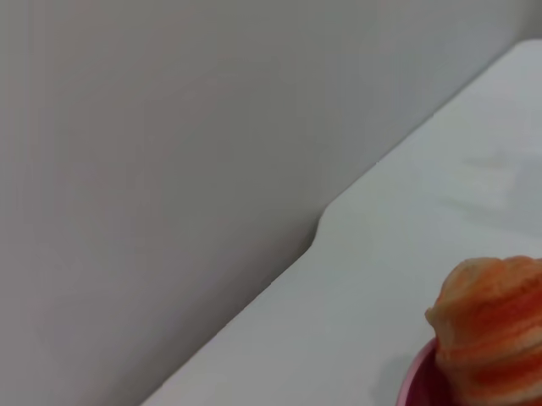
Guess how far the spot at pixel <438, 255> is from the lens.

In camera coordinates, the spot at pixel <438, 255> has a depth of 40.3 cm.

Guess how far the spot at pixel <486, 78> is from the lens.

From where the picture was taken, the spot at pixel <486, 78> is about 58.0 cm away.

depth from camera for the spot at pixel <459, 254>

The range from the camera to the spot at pixel <459, 254> is 39.8 cm.

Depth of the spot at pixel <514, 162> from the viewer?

The spot at pixel <514, 162> is at a depth of 46.0 cm.

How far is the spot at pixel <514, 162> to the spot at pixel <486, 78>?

The segment joining the spot at pixel <514, 162> and the spot at pixel <486, 78> has a length of 16.1 cm.

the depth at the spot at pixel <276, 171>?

The spot at pixel <276, 171> has a depth from the camera of 42.0 cm.

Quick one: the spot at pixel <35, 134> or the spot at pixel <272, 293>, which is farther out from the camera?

Depth comparison of the spot at pixel <272, 293> and the spot at pixel <35, 134>: the farther is the spot at pixel <272, 293>.

